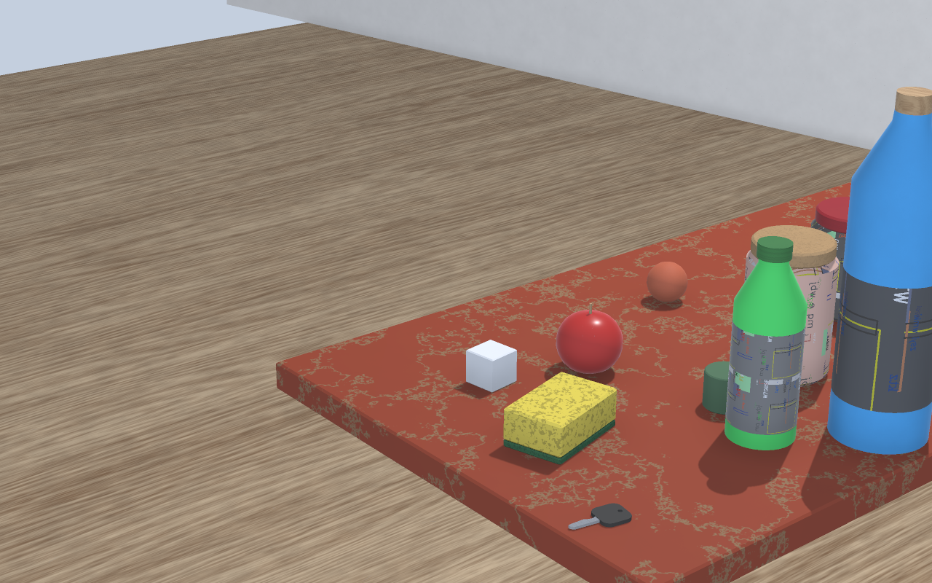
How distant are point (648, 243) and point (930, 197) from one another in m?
2.98

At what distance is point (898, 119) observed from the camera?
1.34 m

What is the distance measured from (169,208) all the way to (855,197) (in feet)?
11.10

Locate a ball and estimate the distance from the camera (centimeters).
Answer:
(667,281), 170.1 centimeters

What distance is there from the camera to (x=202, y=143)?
5.09m

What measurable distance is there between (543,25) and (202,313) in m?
2.34

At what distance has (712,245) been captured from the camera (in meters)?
1.88

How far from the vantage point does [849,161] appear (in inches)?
195.01

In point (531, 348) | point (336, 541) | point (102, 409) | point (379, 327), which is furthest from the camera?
point (379, 327)

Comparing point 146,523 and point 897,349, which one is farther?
point 146,523

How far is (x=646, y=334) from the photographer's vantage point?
164.9 centimetres

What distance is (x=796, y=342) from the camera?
54.76 inches

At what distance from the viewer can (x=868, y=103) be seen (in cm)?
502.0

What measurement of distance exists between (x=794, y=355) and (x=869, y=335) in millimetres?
65

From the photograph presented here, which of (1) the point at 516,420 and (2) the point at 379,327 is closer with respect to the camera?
(1) the point at 516,420

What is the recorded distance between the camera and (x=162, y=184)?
473.6cm

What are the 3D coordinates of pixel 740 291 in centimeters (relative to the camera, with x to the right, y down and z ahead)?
(23.5, 0.0, 139.9)

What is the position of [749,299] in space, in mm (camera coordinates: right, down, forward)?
(240, 6, 1385)

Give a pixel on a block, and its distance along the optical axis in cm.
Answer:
[491,366], 151.5 cm
